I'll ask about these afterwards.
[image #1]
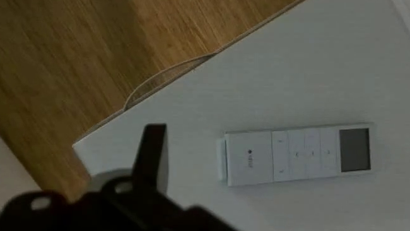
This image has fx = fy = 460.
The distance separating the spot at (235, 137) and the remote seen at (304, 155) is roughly 62 mm.
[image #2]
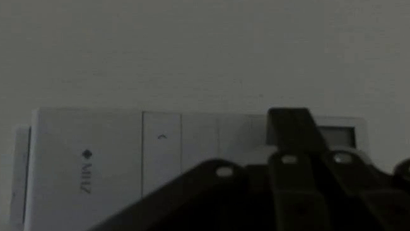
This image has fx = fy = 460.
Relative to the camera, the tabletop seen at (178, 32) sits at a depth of 193 mm.
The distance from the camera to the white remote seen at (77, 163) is 167 mm.
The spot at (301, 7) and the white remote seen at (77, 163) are 120 mm apart.
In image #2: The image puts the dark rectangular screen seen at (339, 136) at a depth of 186 mm.
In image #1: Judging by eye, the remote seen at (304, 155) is 394 mm from the camera.
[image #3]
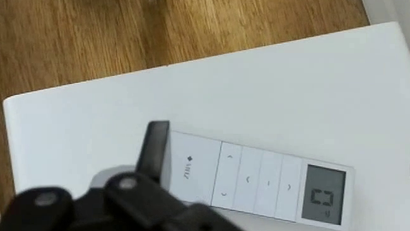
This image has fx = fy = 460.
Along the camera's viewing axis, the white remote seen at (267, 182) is 316 mm out.
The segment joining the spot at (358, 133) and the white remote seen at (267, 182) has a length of 77 mm.
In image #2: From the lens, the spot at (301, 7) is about 210 mm away.
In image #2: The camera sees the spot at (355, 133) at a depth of 187 mm.
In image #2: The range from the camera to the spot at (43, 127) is 166 mm.
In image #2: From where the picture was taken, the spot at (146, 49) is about 188 mm away.
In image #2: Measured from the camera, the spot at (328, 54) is 210 mm away.
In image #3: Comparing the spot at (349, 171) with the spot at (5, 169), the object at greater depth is the spot at (5, 169).
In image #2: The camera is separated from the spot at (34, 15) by 177 mm.
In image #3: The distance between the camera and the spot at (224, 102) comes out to 328 mm.
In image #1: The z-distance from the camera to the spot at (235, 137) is 380 mm.
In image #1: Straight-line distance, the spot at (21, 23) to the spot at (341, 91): 747 mm.
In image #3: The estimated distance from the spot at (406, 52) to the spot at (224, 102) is 146 mm.
